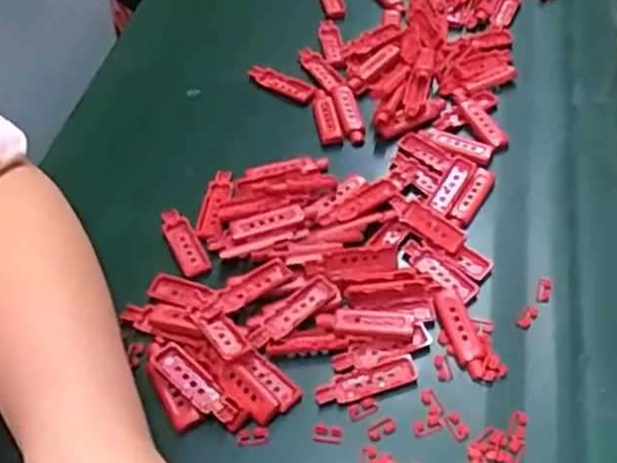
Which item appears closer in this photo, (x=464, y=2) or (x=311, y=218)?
(x=311, y=218)

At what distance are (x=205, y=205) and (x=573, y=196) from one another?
240 millimetres

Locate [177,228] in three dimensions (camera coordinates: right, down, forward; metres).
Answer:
(-0.080, -0.001, 0.422)

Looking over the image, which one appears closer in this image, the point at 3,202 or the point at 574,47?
the point at 3,202

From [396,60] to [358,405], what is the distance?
0.28 m

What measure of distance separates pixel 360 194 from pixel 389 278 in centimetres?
7.0

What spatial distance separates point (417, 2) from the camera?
0.56 metres

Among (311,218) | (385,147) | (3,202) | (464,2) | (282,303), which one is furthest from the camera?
(464,2)

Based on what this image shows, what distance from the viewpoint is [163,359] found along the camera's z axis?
357 mm

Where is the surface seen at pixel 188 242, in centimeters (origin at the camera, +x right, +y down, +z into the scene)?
(-7.2, 0.8, 41.5)

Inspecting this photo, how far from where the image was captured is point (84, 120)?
1.607ft

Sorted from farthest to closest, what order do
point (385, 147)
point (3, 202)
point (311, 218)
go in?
point (385, 147) > point (311, 218) > point (3, 202)

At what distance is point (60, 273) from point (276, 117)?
8.82 inches

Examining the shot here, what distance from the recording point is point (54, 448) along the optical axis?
23.7 cm

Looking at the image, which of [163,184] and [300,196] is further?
[163,184]

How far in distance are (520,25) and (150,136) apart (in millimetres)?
309

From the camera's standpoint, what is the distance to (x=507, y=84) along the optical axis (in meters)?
0.48

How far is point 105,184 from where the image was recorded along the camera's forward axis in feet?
1.56

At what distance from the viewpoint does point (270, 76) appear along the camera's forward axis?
0.51m

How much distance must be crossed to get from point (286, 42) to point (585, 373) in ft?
1.18

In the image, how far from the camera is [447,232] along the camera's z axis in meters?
0.39

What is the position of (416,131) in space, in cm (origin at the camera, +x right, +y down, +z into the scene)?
(7.7, -7.0, 45.4)

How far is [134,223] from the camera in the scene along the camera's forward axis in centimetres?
46.7
